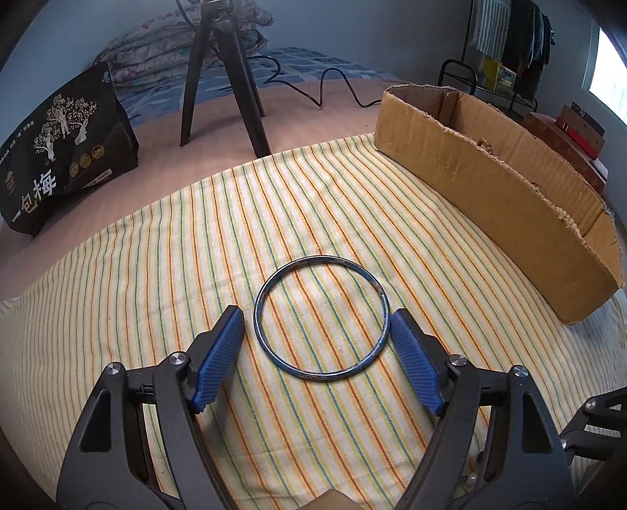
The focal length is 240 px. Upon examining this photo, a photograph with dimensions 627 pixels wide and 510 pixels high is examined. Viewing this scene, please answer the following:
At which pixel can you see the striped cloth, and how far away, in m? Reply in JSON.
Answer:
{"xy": [156, 282], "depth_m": 0.129}

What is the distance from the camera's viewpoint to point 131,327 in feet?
0.361

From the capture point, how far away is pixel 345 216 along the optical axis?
16.4cm

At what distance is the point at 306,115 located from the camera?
0.283m

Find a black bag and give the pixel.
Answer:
[58, 153]

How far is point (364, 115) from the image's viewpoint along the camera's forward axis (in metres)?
0.289

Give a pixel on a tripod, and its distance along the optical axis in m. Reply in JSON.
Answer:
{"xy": [238, 78], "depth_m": 0.178}

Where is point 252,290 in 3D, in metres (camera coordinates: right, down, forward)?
(-0.034, 0.024, 0.130)

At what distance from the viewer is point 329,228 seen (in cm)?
15.7

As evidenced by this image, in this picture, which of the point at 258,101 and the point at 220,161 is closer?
the point at 220,161

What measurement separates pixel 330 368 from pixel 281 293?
0.158ft

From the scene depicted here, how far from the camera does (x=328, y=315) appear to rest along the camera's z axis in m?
0.122

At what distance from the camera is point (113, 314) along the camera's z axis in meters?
0.113

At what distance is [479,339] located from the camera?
0.359 ft

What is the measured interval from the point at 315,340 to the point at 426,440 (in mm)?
79

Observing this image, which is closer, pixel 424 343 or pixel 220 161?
pixel 424 343

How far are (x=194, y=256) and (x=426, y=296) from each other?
0.144m

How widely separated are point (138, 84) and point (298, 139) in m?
0.905

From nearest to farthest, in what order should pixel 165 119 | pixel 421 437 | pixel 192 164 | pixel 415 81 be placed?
pixel 421 437
pixel 192 164
pixel 165 119
pixel 415 81

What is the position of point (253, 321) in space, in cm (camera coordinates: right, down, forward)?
(-3.1, 3.7, 11.7)
